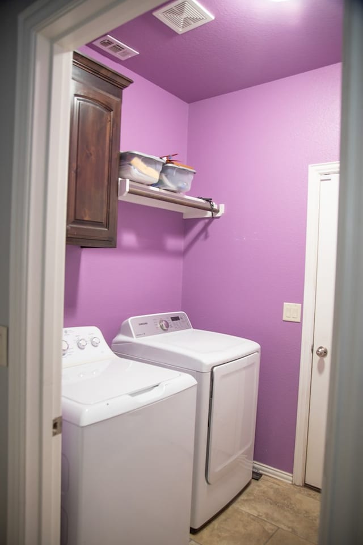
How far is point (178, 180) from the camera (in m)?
2.375
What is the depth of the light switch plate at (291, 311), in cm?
249.2
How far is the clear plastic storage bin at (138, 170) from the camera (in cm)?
208.6
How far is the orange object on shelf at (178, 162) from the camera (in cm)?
236.1
